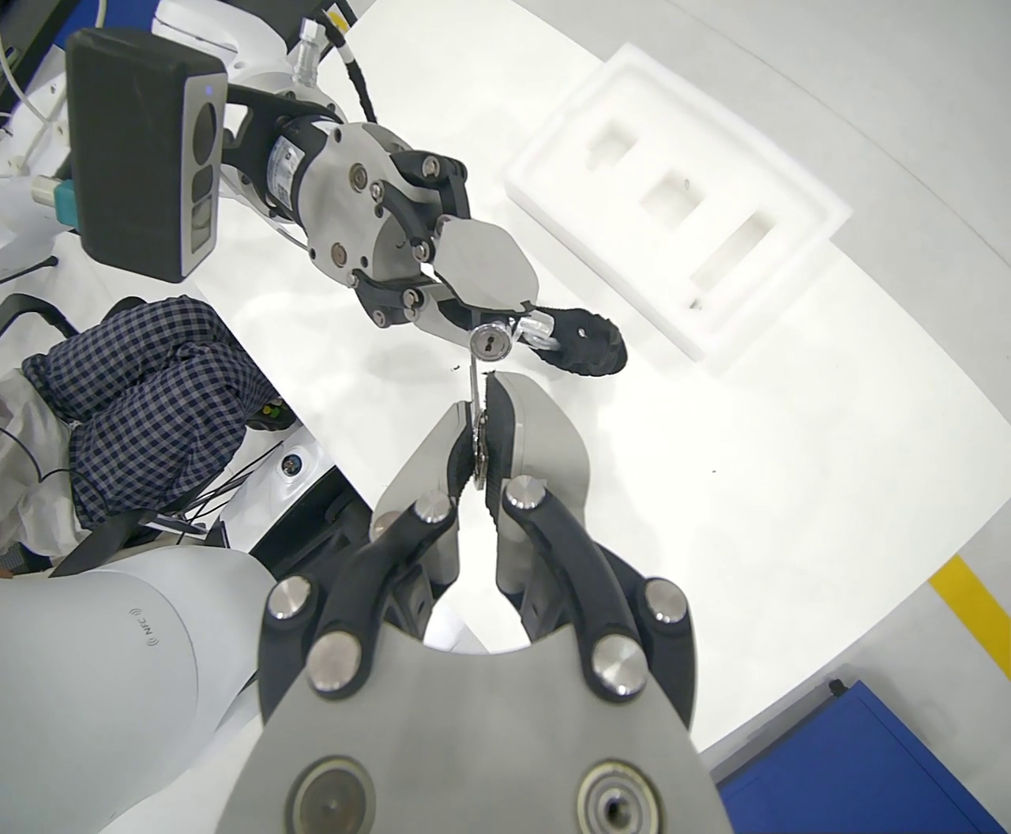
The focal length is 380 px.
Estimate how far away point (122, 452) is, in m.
0.659
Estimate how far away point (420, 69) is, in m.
0.489
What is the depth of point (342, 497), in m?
0.897
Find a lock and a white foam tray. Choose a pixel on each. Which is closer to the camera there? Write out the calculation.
Lock: at (490, 339), depth ≈ 16.1 cm
White foam tray: at (661, 189), depth ≈ 39.2 cm
Comparison: 16.1 < 39.2
Answer: lock
